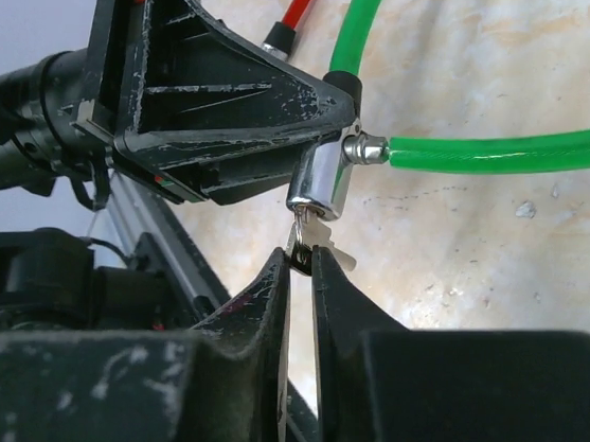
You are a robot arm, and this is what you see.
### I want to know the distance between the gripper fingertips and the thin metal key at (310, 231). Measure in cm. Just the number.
0.8

